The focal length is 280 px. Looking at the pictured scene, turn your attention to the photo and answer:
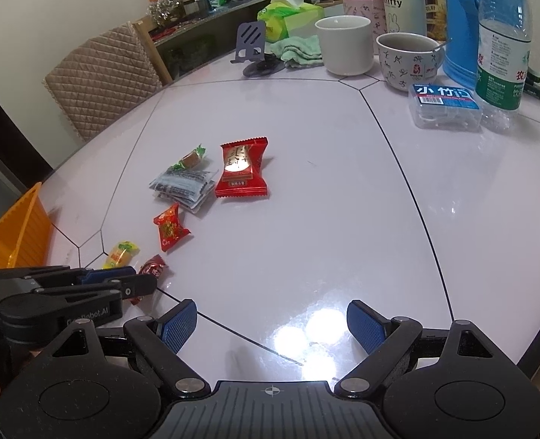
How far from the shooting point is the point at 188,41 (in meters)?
1.16

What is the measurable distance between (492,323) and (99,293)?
0.28 meters

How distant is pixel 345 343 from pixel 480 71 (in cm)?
32.2

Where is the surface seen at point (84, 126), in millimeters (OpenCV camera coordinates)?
(-788, -407, 958)

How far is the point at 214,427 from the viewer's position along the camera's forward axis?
42 mm

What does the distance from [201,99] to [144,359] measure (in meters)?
0.48

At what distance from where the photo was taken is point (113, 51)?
2.788 ft

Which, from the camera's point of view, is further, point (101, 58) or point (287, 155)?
point (101, 58)

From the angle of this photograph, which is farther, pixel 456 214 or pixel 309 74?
pixel 309 74

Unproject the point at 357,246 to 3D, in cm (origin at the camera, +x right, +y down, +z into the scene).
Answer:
(7.2, 2.1, 22.2)

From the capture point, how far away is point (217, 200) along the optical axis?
296 mm

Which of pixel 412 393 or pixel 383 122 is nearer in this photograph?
pixel 412 393

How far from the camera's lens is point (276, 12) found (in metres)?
0.47

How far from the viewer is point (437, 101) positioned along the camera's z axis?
0.26m

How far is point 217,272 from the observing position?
9.58 inches

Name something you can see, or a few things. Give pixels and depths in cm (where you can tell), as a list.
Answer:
- small clear box (446, 104)
- padded chair (103, 78): 89.5 cm
- orange basket (13, 236)

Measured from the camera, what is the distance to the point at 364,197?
0.814 feet

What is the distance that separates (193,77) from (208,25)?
0.92 meters
